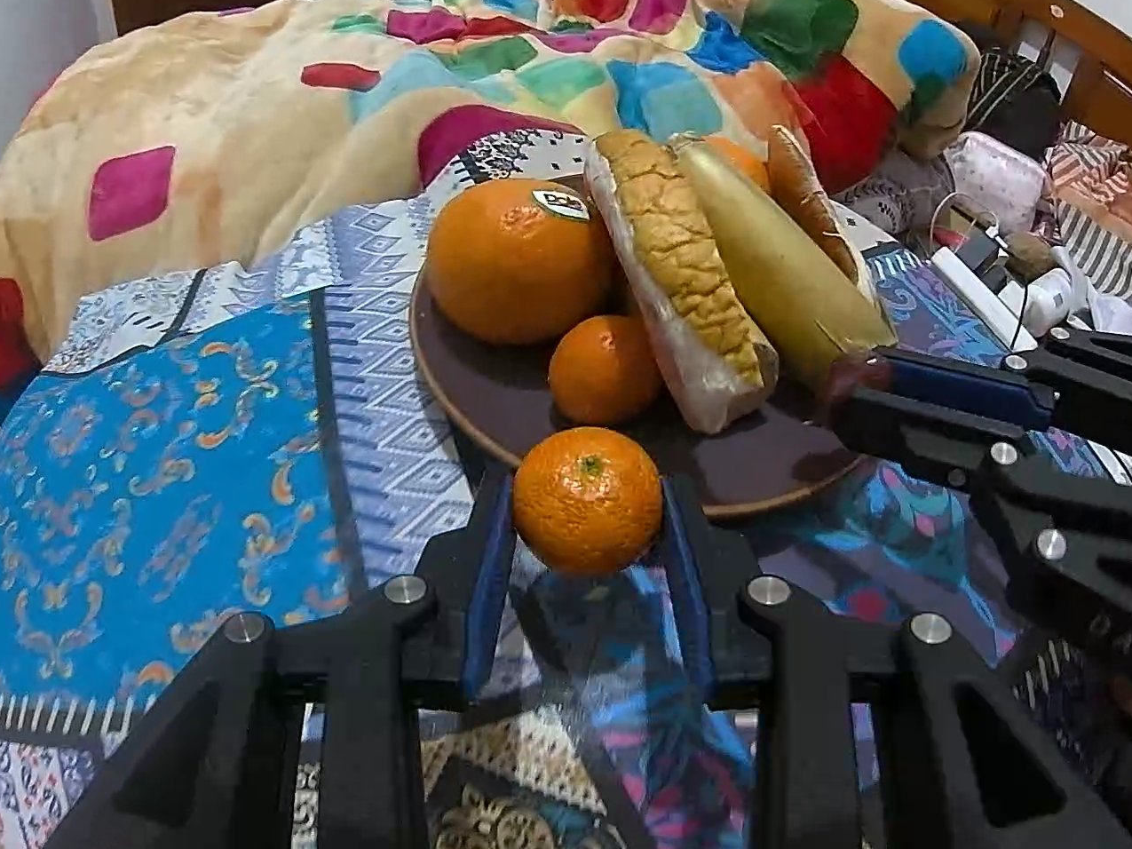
the depth move for the plate located at column 767, row 459 to reach the small orange located at column 585, row 487, relative to the camera, is closer
To reach the plate located at column 767, row 459, the small orange located at column 585, row 487 would have to move horizontally in the image, toward the right.
